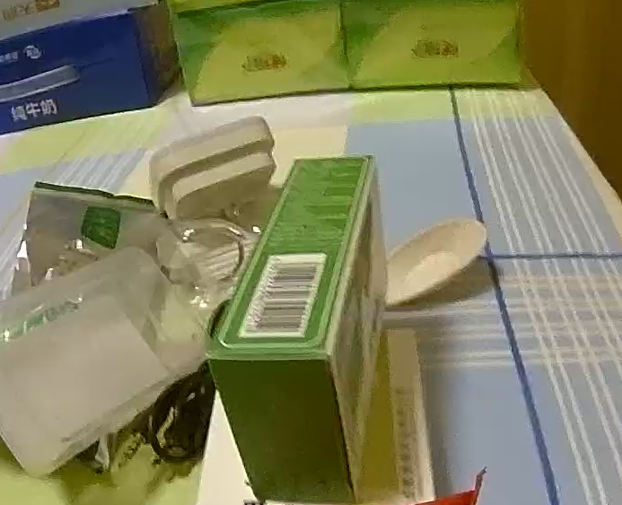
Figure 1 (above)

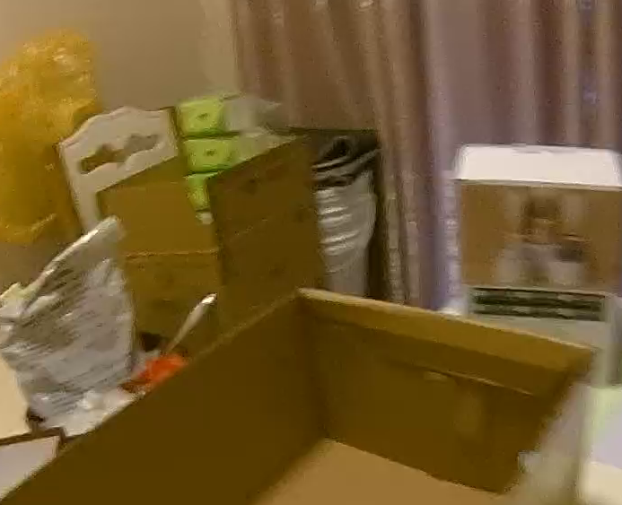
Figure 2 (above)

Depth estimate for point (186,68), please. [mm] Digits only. 1955
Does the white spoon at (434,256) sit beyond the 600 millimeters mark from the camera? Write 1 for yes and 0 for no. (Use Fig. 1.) 0
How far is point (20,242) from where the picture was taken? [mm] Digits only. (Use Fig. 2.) 1429
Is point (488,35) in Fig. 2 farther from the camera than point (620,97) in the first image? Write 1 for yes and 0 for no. 1
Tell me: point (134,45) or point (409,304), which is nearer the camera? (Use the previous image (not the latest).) point (409,304)
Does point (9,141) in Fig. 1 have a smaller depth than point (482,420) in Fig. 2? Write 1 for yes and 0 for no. 0
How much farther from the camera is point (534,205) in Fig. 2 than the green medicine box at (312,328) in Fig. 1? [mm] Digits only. 325
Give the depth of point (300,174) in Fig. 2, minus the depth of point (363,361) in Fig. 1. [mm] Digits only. 1218
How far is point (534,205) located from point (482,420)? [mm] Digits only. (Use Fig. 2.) 175
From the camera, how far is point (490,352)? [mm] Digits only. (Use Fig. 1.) 267
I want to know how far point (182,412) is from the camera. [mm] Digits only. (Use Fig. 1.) 239
